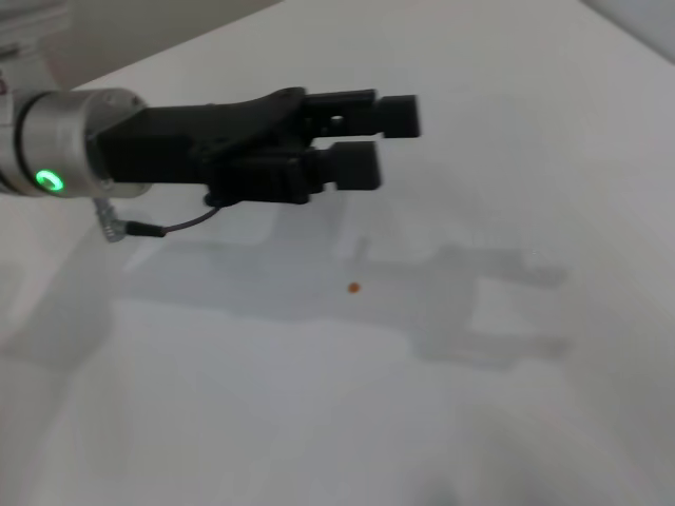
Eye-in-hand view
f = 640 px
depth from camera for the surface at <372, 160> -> 23.9cm
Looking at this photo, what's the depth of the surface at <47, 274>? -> 52.4cm
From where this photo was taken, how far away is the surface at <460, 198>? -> 46.5cm
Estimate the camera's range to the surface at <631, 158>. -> 45.1cm
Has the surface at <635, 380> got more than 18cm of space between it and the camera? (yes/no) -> yes
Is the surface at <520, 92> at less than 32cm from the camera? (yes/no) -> no
